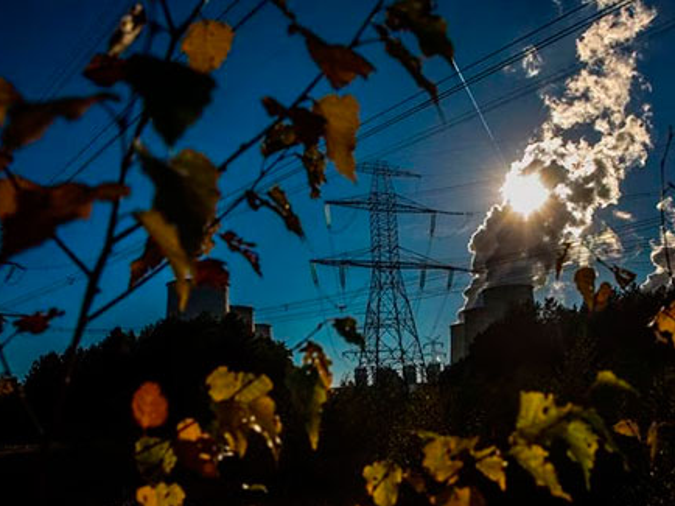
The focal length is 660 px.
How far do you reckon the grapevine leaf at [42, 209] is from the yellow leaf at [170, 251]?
Roughly 6.7 cm.

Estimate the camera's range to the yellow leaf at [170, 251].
Roughly 30.3 cm.

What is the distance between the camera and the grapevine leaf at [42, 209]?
Roughly 31.1 cm.

